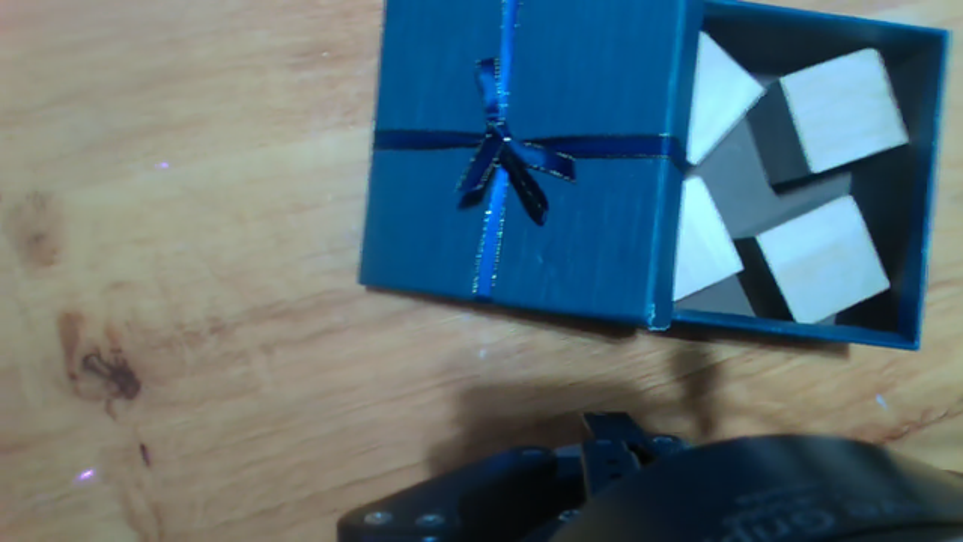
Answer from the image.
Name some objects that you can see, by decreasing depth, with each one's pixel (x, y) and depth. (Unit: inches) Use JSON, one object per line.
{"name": "white cube", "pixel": [844, 110], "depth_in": 13.0}
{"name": "white cube", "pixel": [823, 262], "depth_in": 12.9}
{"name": "white cube", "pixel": [707, 255], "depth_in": 12.8}
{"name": "white cube", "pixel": [724, 91], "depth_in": 12.8}
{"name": "blue gift box", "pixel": [527, 154], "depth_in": 11.8}

